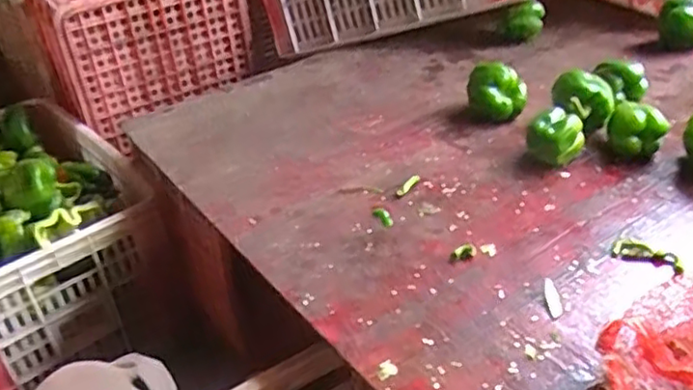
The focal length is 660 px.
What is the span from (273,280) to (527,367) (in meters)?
0.288

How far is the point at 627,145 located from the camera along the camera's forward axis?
0.854 meters

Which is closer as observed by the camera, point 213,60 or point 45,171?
point 45,171

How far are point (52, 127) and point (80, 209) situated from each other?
11.90 inches

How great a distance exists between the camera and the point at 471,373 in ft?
1.968

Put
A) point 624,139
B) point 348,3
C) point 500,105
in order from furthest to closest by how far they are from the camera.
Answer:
point 348,3, point 500,105, point 624,139

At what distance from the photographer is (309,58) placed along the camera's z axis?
4.028 ft

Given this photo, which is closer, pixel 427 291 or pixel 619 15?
pixel 427 291

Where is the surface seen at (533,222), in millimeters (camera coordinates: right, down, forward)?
(220, 32, 776)

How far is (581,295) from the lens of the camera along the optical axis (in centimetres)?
67.0

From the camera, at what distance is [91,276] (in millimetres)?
980

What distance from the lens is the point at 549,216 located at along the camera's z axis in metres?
0.783

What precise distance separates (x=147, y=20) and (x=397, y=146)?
55.5cm

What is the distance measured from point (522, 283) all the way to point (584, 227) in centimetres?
12.7

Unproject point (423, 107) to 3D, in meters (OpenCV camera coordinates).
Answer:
(0.119, -0.135, 1.024)

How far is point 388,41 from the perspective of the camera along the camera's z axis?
1.251 m

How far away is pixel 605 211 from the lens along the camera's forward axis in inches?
30.73

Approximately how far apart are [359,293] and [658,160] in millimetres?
441

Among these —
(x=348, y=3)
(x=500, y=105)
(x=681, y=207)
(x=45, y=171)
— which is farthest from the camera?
(x=348, y=3)

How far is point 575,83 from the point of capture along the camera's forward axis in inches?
35.43

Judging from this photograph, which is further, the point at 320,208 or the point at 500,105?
the point at 500,105

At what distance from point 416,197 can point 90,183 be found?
1.902 ft

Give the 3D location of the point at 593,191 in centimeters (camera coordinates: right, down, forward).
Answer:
(30.5, -0.4, 81.7)
